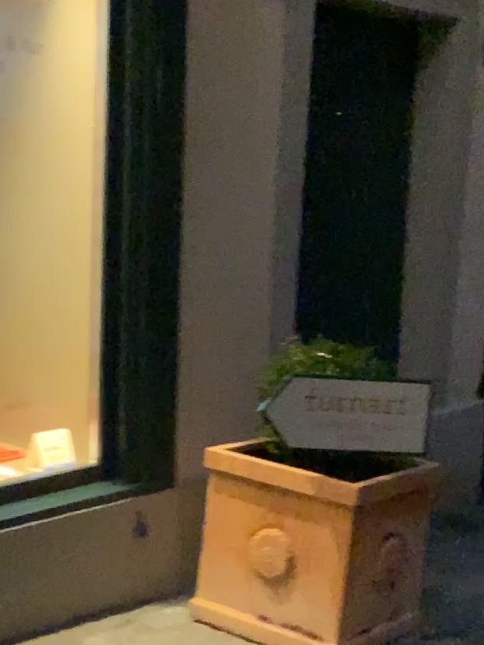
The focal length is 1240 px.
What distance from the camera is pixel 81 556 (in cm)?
384

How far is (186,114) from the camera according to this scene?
411cm

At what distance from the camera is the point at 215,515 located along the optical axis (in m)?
3.88

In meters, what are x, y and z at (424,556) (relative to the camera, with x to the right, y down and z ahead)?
(0.74, 0.94, 4.93)

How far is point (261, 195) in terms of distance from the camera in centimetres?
446

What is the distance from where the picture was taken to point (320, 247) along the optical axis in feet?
16.4

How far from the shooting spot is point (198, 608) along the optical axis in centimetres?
392

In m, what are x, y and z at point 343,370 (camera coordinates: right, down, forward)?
(0.31, 0.15, 3.77)

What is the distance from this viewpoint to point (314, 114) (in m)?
4.78

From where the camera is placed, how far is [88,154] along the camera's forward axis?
395cm

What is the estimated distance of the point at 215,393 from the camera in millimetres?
4393
